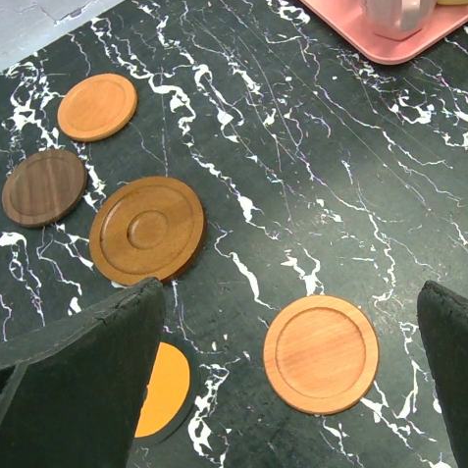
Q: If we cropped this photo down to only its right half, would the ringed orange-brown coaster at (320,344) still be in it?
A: yes
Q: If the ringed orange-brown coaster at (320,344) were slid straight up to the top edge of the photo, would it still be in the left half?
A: no
